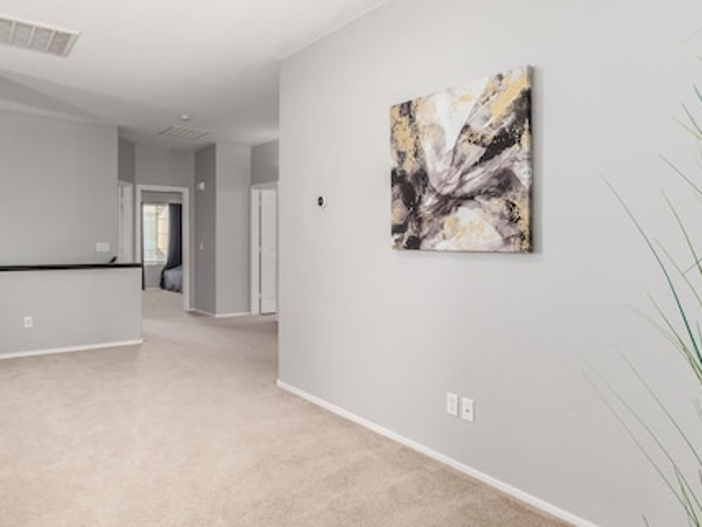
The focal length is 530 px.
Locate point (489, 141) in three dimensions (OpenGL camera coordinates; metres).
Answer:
(0.64, 0.57, -2.56)

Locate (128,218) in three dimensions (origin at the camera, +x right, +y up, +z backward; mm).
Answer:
(-3737, 742, -8526)

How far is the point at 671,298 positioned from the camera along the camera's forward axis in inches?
82.2

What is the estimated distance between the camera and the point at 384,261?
322 cm

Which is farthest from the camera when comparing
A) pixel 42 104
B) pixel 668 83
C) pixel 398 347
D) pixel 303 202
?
pixel 42 104

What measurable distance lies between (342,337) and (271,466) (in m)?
1.03

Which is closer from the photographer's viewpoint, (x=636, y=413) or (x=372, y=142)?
(x=636, y=413)

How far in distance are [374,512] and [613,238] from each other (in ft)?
4.90

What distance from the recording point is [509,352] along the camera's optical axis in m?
2.57

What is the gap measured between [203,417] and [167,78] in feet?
9.60

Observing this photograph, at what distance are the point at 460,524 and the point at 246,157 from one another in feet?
21.2

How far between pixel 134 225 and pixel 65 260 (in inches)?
108

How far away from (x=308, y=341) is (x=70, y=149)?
4.11m

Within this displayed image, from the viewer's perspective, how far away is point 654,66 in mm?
2062

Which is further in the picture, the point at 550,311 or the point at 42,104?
the point at 42,104

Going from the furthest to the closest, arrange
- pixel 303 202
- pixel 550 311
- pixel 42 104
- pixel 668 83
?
1. pixel 42 104
2. pixel 303 202
3. pixel 550 311
4. pixel 668 83

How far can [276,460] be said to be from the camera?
2851 millimetres

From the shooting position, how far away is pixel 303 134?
387 cm

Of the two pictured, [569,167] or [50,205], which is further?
[50,205]

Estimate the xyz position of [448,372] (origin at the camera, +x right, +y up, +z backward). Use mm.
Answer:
(485, -553, -2855)

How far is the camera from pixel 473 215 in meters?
2.66

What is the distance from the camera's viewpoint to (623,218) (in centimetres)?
218

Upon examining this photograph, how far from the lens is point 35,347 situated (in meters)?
5.04
